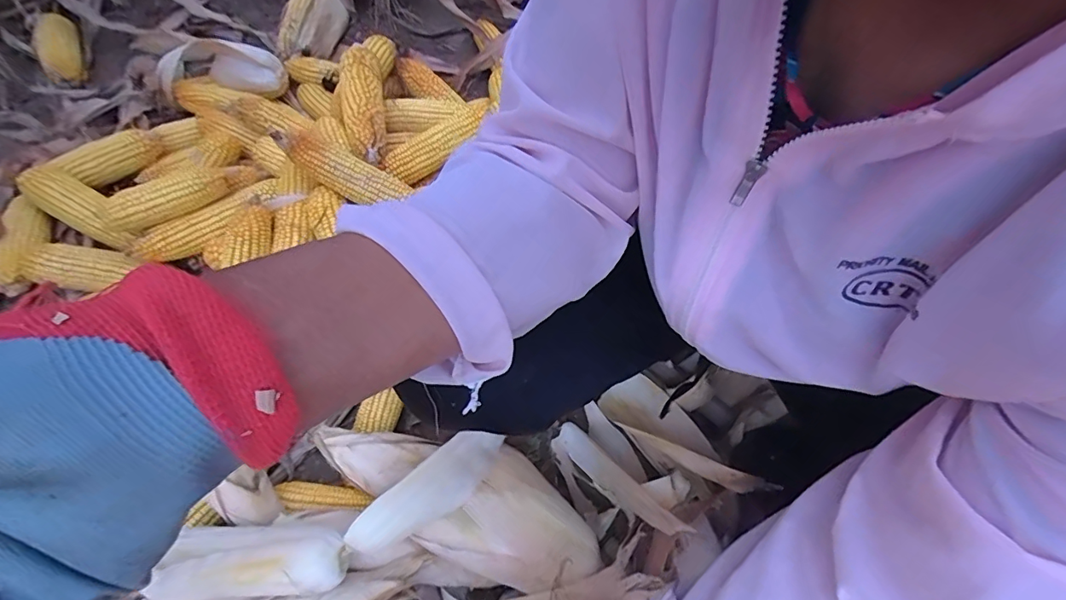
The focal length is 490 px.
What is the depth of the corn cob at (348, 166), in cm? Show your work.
Opposite edges: (291, 136), (402, 198)
Physical span ≈ 16.3 cm
Apparent span = √((402 - 291)² + (198 - 136)²) = 127 px
Distance = focal length · physical span / apparent span = 490 · 16.3 / 127 = 62.9 cm
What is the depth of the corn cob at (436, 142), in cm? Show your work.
Opposite edges: (387, 173), (491, 106)
Physical span ≈ 17.9 cm
Apparent span = √((491 - 387)² + (173 - 106)²) = 124 px
Distance = focal length · physical span / apparent span = 490 · 17.9 / 124 = 70.7 cm
